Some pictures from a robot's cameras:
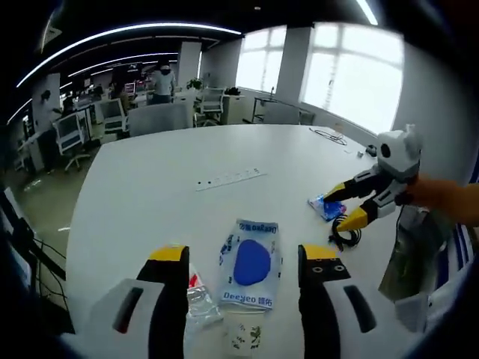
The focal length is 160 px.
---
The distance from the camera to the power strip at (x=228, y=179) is 538 mm.
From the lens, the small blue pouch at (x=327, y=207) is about 462 mm away.
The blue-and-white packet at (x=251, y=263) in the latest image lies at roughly 291 mm from the camera.
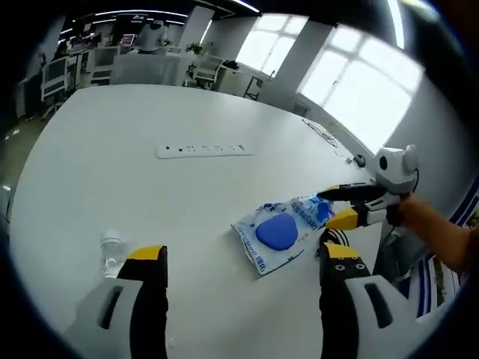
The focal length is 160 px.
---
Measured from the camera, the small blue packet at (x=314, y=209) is 363 mm away.
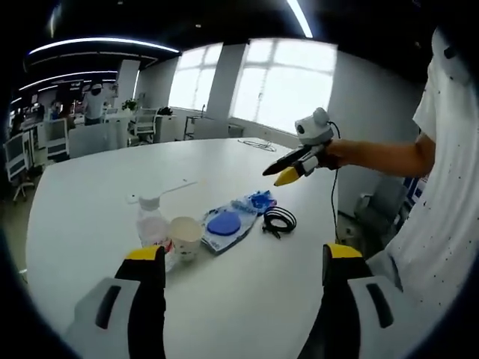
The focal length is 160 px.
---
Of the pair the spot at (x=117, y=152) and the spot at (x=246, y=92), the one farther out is the spot at (x=246, y=92).
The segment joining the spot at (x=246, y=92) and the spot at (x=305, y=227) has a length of 2765 mm.
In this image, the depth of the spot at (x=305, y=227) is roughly 490 mm.
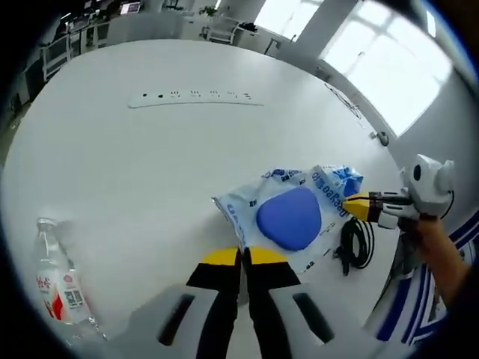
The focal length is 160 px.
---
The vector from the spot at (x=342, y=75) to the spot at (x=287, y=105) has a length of 2195 mm.
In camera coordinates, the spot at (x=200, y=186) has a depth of 181 mm.
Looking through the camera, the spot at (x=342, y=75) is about 1600 mm away.
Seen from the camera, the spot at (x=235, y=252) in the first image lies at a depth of 310 mm.
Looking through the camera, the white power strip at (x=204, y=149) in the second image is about 405 mm away.
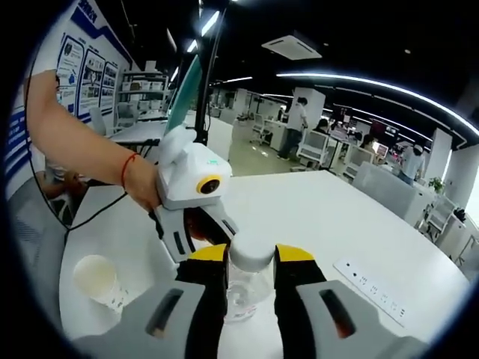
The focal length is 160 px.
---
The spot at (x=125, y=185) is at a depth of 178 mm.
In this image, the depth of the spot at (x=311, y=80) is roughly 4457 mm.
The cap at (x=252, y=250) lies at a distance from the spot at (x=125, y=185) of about 200 mm.
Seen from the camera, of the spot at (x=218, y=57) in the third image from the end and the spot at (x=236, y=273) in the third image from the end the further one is the spot at (x=218, y=57) in the third image from the end.
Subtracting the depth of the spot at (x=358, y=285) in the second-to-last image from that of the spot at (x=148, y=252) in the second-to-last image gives -64 mm.
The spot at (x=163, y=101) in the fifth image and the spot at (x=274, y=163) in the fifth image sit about 3275 mm from each other.
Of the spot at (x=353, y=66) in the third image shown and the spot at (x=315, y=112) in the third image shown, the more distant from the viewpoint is the spot at (x=353, y=66) in the third image shown.
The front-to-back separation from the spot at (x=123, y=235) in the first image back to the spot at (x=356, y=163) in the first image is 605 mm.
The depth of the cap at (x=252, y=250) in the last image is 98 mm.
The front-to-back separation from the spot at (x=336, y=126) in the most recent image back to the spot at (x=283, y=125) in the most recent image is 769 mm.
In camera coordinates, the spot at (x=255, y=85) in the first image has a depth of 3471 mm.
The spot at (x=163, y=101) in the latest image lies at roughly 3391 mm from the camera.
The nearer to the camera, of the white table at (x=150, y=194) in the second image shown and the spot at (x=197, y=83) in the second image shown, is the white table at (x=150, y=194) in the second image shown.
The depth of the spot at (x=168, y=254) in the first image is 79 mm.
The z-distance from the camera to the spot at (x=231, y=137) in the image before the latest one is 244 mm.
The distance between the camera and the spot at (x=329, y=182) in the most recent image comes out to 735 mm.
